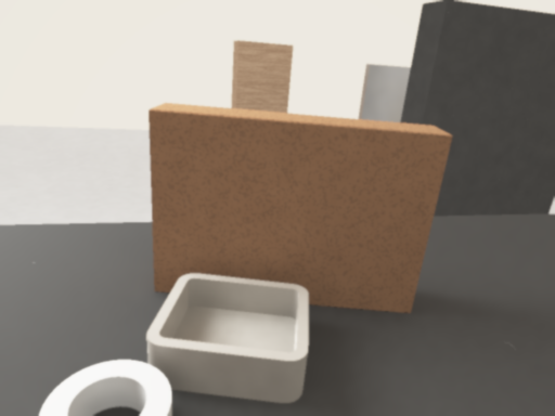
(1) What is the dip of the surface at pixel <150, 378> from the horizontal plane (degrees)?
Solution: 0
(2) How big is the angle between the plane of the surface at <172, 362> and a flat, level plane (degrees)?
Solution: 90
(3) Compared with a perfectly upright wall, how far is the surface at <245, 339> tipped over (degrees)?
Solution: 90
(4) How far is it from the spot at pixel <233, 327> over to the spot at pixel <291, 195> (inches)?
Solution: 3.6
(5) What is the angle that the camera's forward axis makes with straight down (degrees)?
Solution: 69
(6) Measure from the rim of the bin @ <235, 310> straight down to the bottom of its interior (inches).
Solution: 0.8
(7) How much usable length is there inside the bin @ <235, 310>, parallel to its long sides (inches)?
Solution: 2.8
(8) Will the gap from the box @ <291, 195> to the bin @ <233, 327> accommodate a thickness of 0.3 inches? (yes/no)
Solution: Yes
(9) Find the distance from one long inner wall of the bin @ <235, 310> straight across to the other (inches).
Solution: 2.3
